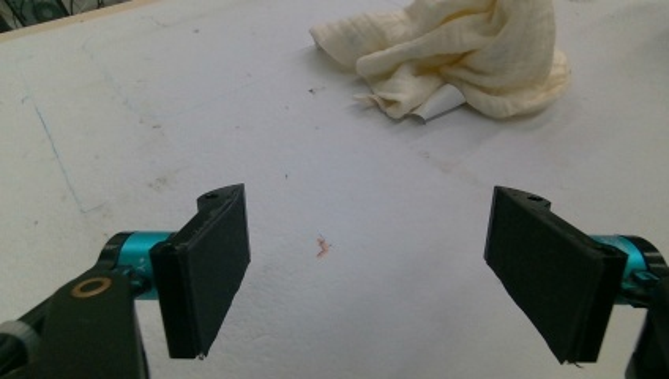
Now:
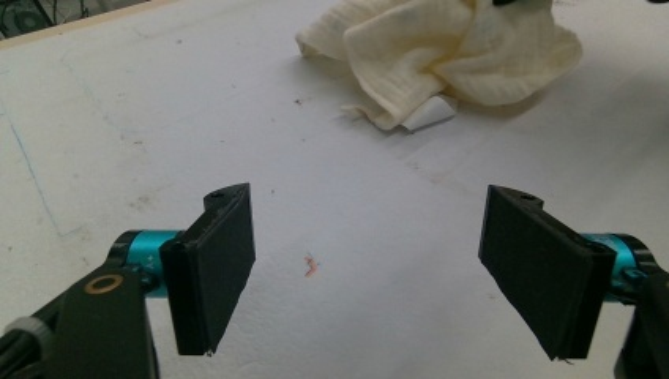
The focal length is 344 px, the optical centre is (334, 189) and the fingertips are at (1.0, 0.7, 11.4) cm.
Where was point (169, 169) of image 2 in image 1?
[186, 153]
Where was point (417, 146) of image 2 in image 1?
[428, 133]
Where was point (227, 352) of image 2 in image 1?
[241, 325]
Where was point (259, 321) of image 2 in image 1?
[272, 297]
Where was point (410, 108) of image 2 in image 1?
[420, 99]
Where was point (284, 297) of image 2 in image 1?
[296, 276]
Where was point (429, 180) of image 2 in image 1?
[440, 169]
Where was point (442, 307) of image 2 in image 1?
[451, 293]
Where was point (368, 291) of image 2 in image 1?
[378, 273]
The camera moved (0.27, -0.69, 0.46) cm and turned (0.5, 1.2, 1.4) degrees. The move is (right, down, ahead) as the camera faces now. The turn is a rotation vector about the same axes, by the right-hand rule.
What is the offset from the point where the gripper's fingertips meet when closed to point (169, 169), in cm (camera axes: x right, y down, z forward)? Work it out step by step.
In image 1: (186, 153)
Lens distortion: small
Corrected for the turn = (186, 153) rotated by (-0.5, -1.2, -1.4) degrees = (177, 159)
Disparity in y = 159 - 169 = -10 px
Pixels from centre = 159 - 189 = -30 px
Depth = (focal length * move down - pixels from centre * move ahead) / disparity = (344 * (-0.69) - (-30) * 0.46) / (-10) = (-237.36 - (-13.8)) / (-10) = -223.56 / (-10) = 22.4 cm
Right of the camera = (x - centre x) * depth / focal length = (169 - 334) * 22.4 / 344 = -10.7 cm
Down from the camera = (y - centre y) * depth / focal length = (169 - 189) * 22.4 / 344 = -1.3 cm
Offset = (right, down, depth) - fingertips = (-10.7, -1.3, 22.4) - (1.0, 0.7, 11.4) = (-11.7, -2.0, 11.0) cm
Would the fingertips close on that exact spot? no
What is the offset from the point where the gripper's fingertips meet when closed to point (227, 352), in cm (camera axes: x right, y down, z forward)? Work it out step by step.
In image 1: (241, 325)
Lens distortion: small
Corrected for the turn = (241, 325) rotated by (-0.5, -1.2, -1.4) degrees = (236, 332)
Disparity in y = 332 - 352 = -20 px
Pixels from centre = 332 - 189 = 143 px
Depth = (focal length * move down - pixels from centre * move ahead) / disparity = (344 * (-0.69) - 143 * 0.46) / (-20) = (-237.36 - 65.78) / (-20) = -303.14 / (-20) = 15.2 cm
Right of the camera = (x - centre x) * depth / focal length = (227 - 334) * 15.2 / 344 = -4.7 cm
Down from the camera = (y - centre y) * depth / focal length = (352 - 189) * 15.2 / 344 = 7.2 cm
Offset = (right, down, depth) - fingertips = (-4.7, 7.2, 15.2) - (1.0, 0.7, 11.4) = (-5.7, 6.5, 3.8) cm
Would the fingertips close on that exact spot? no
